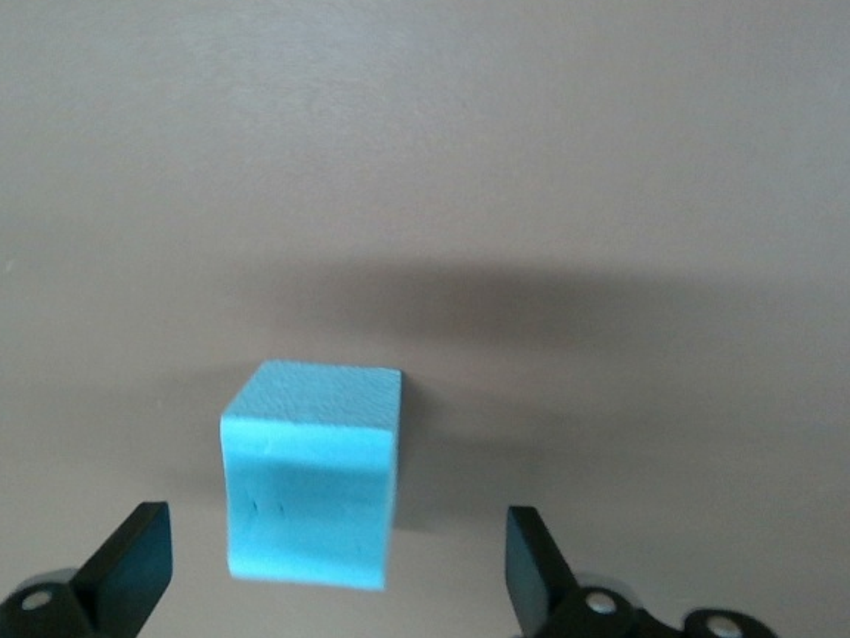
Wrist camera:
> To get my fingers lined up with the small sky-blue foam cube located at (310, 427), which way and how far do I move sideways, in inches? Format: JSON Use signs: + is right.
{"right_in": -0.5}
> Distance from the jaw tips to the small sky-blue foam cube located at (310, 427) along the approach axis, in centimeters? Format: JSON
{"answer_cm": 3.7}
